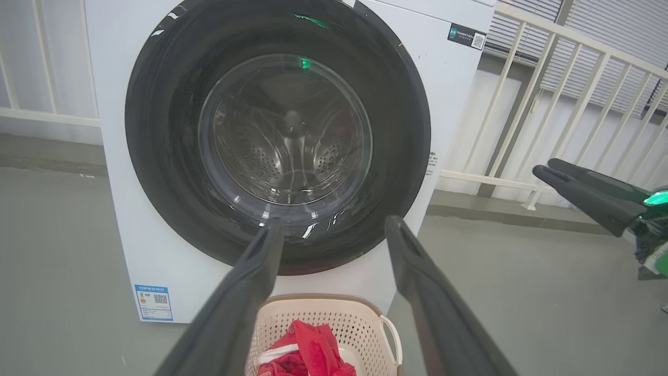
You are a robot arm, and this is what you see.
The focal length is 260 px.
the clothes located at x=308, y=352 z distance from camera = 41 centimeters
spatial distance the clothes located at x=308, y=352 to the door located at x=156, y=129 = 42 centimeters
foreground pick, the basket located at x=323, y=314 vs the door located at x=156, y=129 = the door
line length the basket located at x=323, y=314 to the white railing located at x=526, y=105 = 173 centimeters
nearer item, the white railing located at x=526, y=105 vs pixel x=295, y=242 = pixel x=295, y=242
Euclidean distance pixel x=342, y=331 to pixel x=333, y=186 = 37 centimeters
pixel x=571, y=225 to pixel x=616, y=277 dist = 53 centimeters
